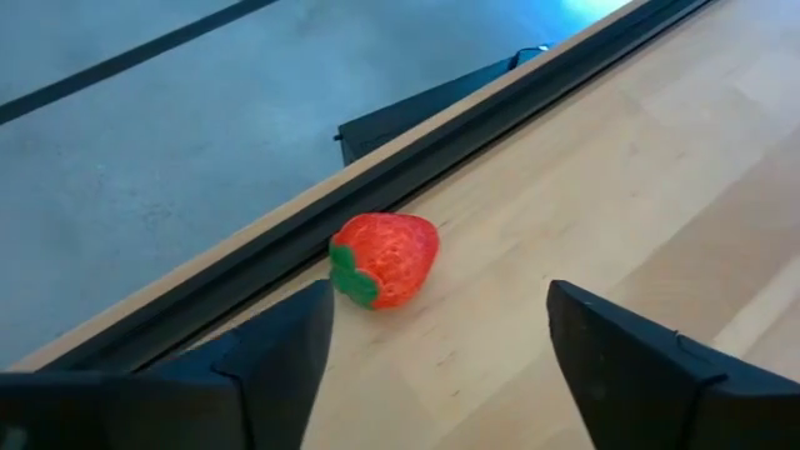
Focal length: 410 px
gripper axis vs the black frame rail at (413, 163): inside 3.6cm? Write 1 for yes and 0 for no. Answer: 1
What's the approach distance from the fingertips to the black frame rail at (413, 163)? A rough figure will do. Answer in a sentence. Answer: In the gripper's forward direction, the gap from the tips to the black frame rail at (413, 163) measures 12cm.
